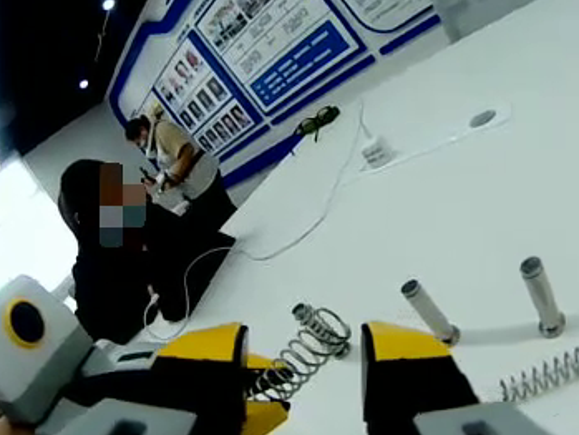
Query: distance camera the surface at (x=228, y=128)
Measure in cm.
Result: 341.3 cm
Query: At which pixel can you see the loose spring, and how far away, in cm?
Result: (x=548, y=376), 13.0 cm
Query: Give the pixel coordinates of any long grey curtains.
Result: This photo doesn't show any long grey curtains.
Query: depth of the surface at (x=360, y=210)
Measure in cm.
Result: 45.0 cm
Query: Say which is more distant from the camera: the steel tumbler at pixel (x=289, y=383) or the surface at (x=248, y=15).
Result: I can't tell, because I don't see any steel tumbler.
